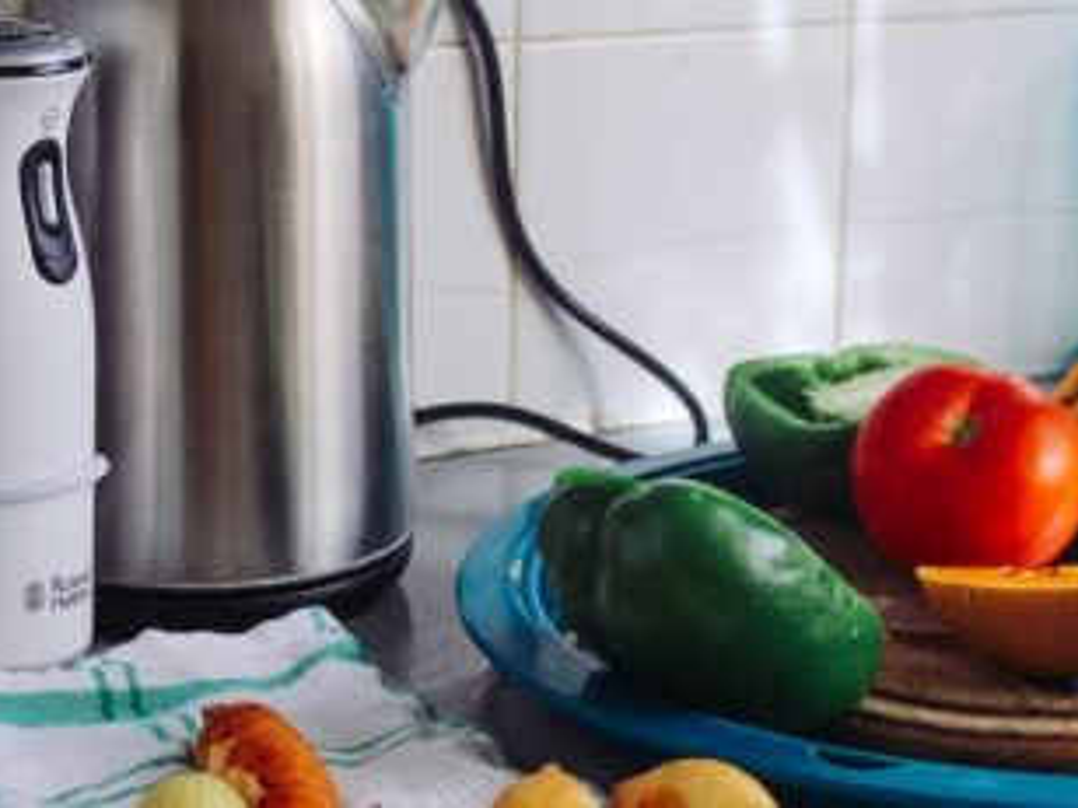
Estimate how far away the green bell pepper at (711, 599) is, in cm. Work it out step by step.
Opposite edges: (536, 532), (879, 670)
Actual size ≈ 11.5 cm
Size in the image = √((879 - 536)² + (670 - 532)²) = 370 px
Focal length ≈ 3330 px
Depth = focal length × actual size / size in the image = 3330 × 11.5 / 370 = 103.5 cm
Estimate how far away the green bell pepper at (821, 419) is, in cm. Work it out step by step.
Opposite edges: (734, 364), (972, 363)
Actual size ≈ 9.1 cm
Size in the image = √((972 - 734)² + (364 - 363)²) = 238 px
Depth = focal length × actual size / size in the image = 3330 × 9.1 / 238 = 127.3 cm
